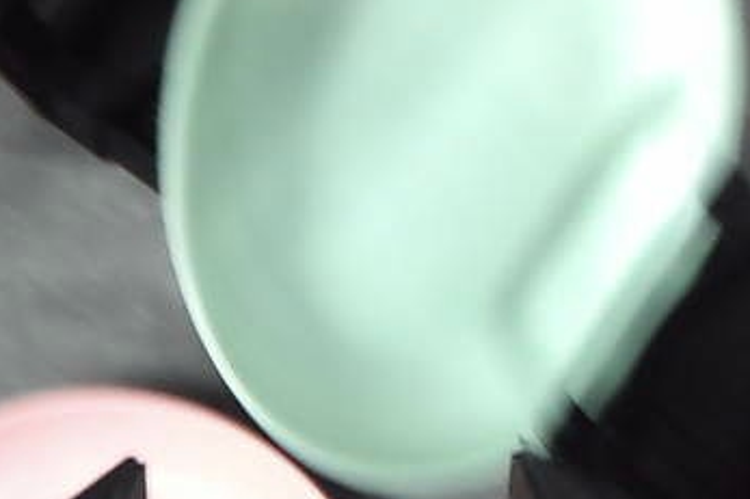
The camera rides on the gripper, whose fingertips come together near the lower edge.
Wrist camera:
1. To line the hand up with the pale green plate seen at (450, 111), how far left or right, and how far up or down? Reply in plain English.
To center the pale green plate seen at (450, 111) on the tool axis, the gripper moves 3.8 cm to the right and 0.7 cm up.
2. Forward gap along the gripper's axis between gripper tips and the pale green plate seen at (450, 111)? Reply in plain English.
In the gripper's forward direction, the gap from the tips to the pale green plate seen at (450, 111) measures 18.2 cm.
